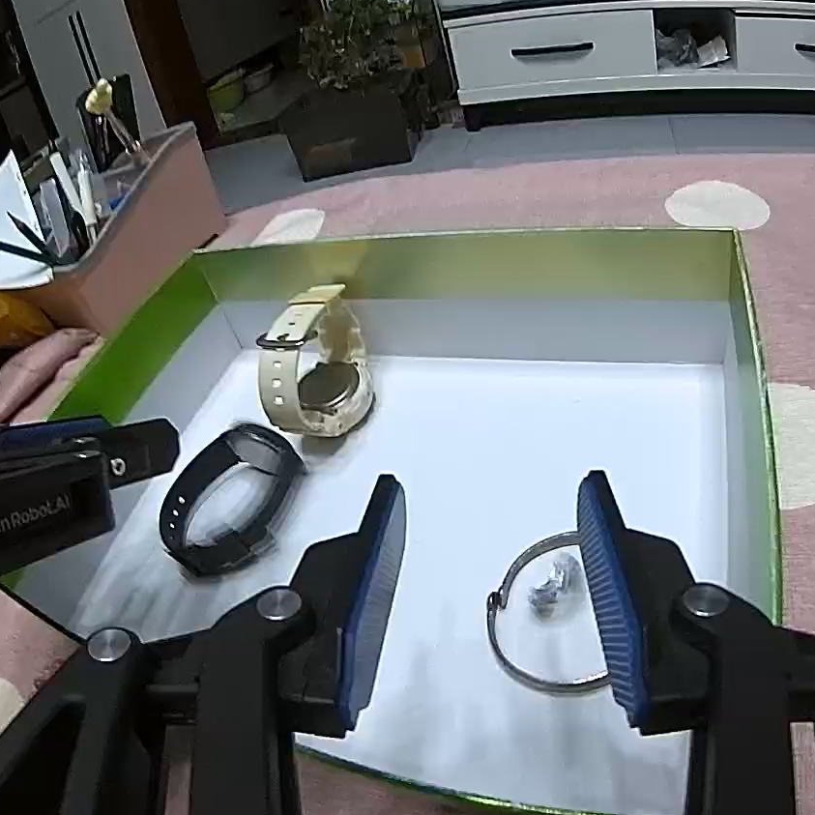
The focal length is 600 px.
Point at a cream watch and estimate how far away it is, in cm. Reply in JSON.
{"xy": [329, 402], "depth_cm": 26.3}
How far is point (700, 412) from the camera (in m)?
0.244
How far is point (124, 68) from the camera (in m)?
2.080
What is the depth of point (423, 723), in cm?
16.3
